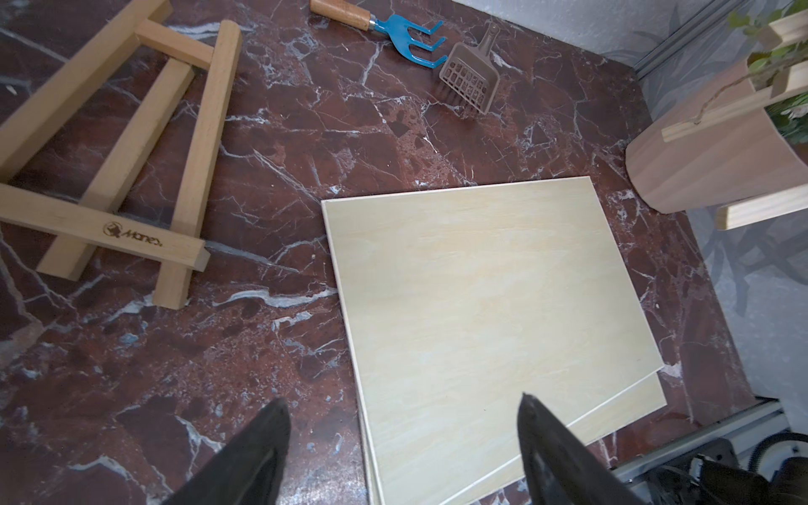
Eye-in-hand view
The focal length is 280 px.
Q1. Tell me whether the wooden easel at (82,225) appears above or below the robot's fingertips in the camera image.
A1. above

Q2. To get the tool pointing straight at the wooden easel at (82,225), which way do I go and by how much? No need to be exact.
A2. left 23cm, then up 1cm

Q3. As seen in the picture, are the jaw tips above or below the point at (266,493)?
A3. above

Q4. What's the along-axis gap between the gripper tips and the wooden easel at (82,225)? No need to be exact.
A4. around 12cm

